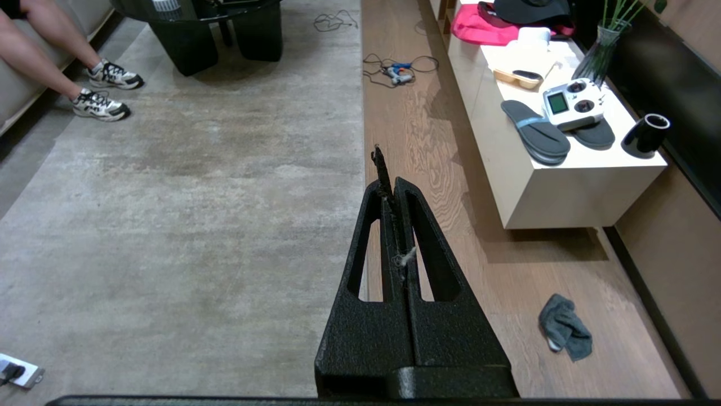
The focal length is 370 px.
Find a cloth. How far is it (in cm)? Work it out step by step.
Location: (566, 333)
Edge pixels: (547, 338), (580, 319)
Size in the image = √((580 - 547)² + (338 - 319)²) = 38 px
Real size ≈ 11.1 cm
Distance from the camera = focal length × real size / size in the image = 370 × 11.1 / 38 = 108.1 cm
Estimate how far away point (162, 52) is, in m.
2.159
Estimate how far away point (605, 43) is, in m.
1.105
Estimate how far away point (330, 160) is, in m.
1.586
